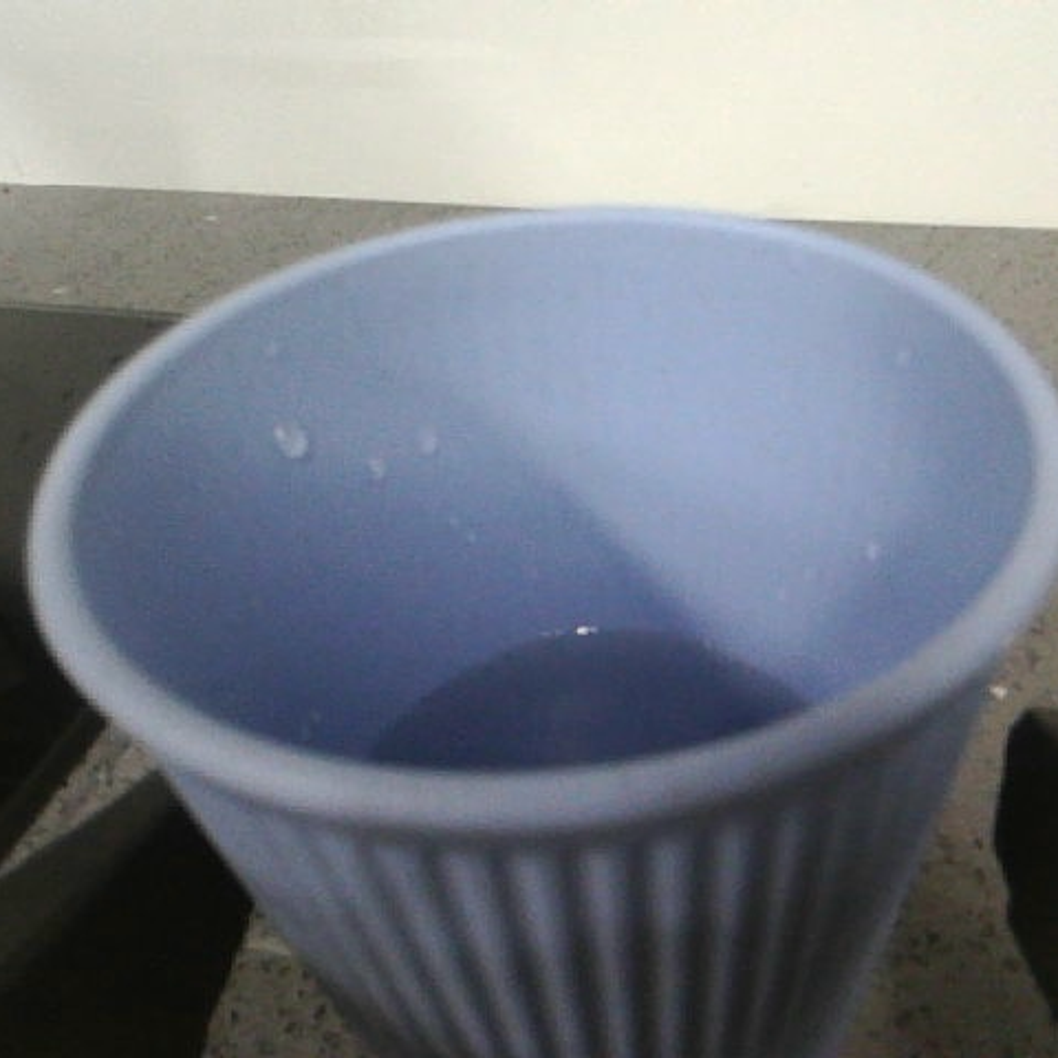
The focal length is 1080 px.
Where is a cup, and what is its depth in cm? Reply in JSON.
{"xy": [441, 446], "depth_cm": 13.8}
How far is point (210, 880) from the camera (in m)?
0.089
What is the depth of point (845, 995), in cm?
10.0
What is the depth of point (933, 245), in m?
0.349
